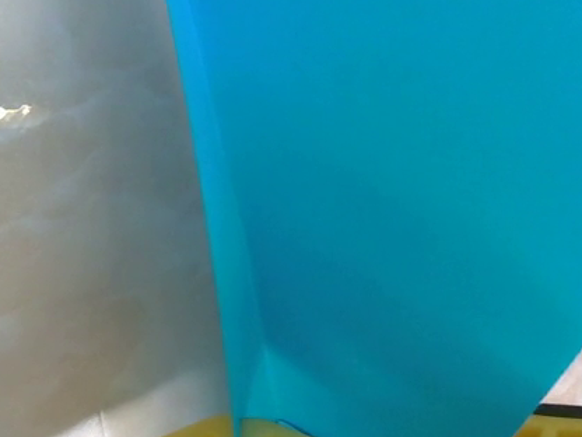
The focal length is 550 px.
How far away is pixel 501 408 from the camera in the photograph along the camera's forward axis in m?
0.114

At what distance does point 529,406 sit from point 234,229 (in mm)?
69

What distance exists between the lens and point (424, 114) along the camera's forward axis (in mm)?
102

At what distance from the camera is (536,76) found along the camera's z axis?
0.098 meters

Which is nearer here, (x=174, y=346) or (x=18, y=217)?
(x=18, y=217)

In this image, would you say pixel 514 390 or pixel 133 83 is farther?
pixel 514 390

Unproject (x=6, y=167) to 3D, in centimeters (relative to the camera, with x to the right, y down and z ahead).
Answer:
(-4.3, -0.8, 8.0)

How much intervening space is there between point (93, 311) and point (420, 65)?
0.072 meters

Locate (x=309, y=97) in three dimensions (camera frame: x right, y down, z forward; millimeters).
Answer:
(3, -21, 100)

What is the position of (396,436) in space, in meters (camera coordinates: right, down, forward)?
(0.022, 0.046, 0.118)

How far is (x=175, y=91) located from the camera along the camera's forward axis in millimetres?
94

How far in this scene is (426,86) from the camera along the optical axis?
0.101m

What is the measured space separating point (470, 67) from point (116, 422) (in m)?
0.091

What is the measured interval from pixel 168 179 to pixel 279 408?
0.181 ft

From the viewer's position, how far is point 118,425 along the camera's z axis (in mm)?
100

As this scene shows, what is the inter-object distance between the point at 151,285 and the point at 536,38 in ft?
0.258

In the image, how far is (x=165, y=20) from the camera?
0.298 ft

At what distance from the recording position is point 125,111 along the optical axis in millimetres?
89

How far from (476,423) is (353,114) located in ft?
0.221

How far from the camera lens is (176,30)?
0.299 ft
